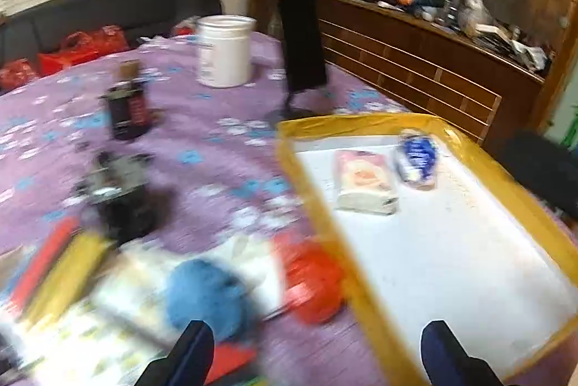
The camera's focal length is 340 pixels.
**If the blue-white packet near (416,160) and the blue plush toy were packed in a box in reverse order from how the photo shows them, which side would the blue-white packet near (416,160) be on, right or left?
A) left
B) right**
A) left

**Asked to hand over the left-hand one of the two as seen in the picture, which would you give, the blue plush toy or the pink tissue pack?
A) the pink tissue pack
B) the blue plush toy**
B) the blue plush toy

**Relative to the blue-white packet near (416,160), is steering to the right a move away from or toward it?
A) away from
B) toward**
B) toward

